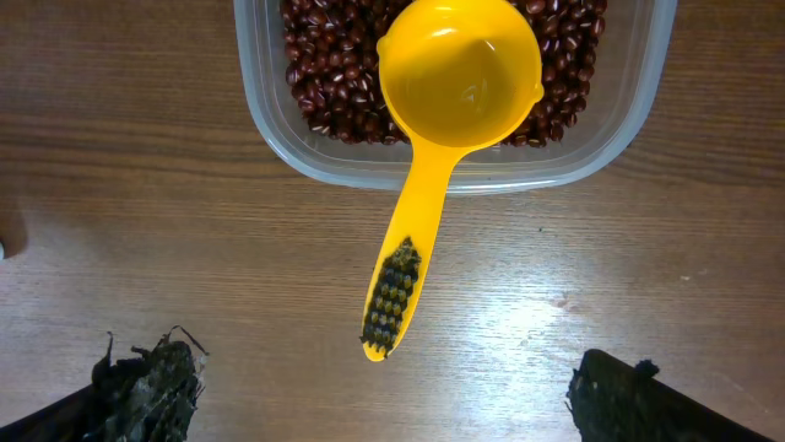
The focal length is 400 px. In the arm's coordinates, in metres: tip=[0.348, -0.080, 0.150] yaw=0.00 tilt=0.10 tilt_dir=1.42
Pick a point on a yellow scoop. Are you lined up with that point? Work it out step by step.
Yellow scoop: at (459, 50)
Where the gripper would land: (387, 251)
Gap right in the picture ~ 0.028 m
Gap up in the picture ~ 0.076 m
Picture right, in the arm's axes = (cos(yaw), sin(yaw)) = (cos(0.00), sin(0.00)) = (1.000, 0.000)
Picture up, in the arm's axes = (-sin(yaw), cos(yaw)) = (0.000, 1.000)
Move = gap right * picture right + gap up * picture up = 0.028 * (1.000, 0.000) + 0.076 * (0.000, 1.000) = (0.028, 0.076) m
Goal = tip + move = (0.348, -0.080) + (0.028, 0.076) = (0.376, -0.004) m
Distance to move = sqrt(0.028**2 + 0.076**2) = 0.081 m
Lined up (within 0.02 m)? 0.081 >= 0.02, so no
